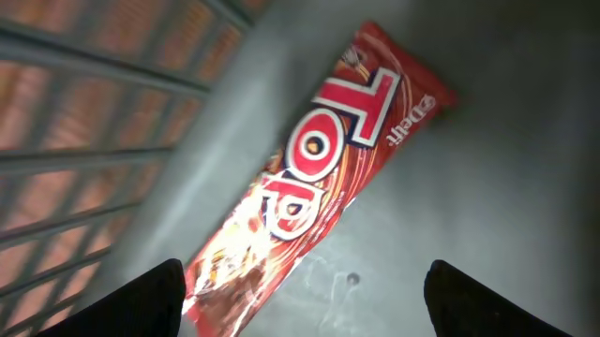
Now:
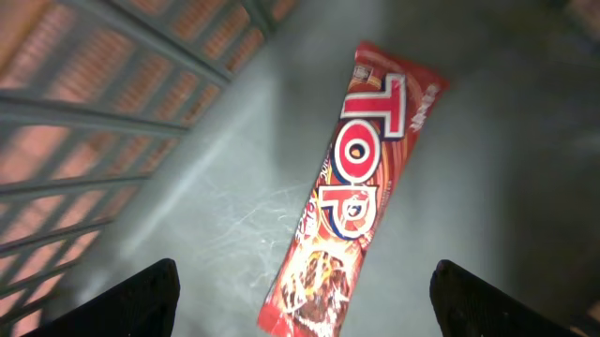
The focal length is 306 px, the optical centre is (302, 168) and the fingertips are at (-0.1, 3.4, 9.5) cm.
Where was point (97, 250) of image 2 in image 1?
[102, 279]
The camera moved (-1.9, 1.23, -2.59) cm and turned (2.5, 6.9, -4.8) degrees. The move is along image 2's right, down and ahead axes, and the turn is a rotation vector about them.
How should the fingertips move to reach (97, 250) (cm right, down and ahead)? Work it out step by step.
In image 1: (102, 279)
Lens distortion: small
With the camera's turn undone = (102, 279) rotated by (-2.5, -6.9, 4.8) degrees = (30, 285)
Parallax in x = 30 − 97 = -67 px
Pixels from centre = 30 − 302 = -272 px
Depth = (focal length × move right − pixels from centre × move ahead) / parallax = (306 × (-1.9) − (-272) × (-2.59)) / (-67) = (-581.4 − 704.48) / (-67) = -1285.88 / (-67) = 19.2 cm
Right of the camera = (x − centre x) × depth / focal length = (97 − 302) × 19.2 / 306 = -12.9 cm
Down from the camera = (y − centre y) × depth / focal length = (250 − 168) × 19.2 / 306 = 5.1 cm
From the fingertips = (right, down, depth) − fingertips = (-12.9, 5.1, 19.2) − (-0.1, 3.4, 9.5) = (-12.8, 1.7, 9.7) cm
If I closed now, would that point be between the fingertips? no
